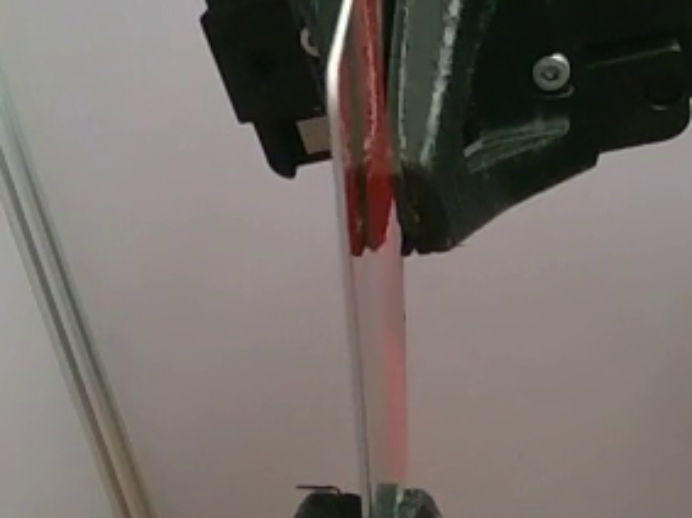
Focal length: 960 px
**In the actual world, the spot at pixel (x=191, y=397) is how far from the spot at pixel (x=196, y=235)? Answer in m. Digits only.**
0.170

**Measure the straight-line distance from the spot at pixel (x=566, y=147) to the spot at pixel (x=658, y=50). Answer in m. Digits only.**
0.032

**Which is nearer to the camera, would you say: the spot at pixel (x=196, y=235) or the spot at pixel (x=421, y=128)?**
spot at pixel (x=421, y=128)

